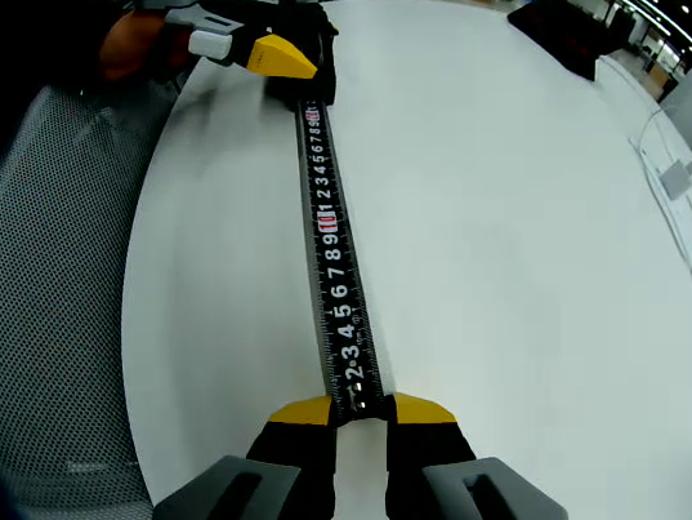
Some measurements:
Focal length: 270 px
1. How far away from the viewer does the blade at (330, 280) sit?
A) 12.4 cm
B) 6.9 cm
A)
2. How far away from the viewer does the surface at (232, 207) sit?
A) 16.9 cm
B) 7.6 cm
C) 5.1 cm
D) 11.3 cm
A)
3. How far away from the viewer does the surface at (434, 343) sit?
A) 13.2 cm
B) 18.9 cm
A)
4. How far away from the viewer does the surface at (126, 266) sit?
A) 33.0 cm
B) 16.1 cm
B)
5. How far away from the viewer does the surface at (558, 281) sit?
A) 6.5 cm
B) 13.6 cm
B)
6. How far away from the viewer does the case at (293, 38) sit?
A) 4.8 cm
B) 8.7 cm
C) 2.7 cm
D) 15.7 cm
D)
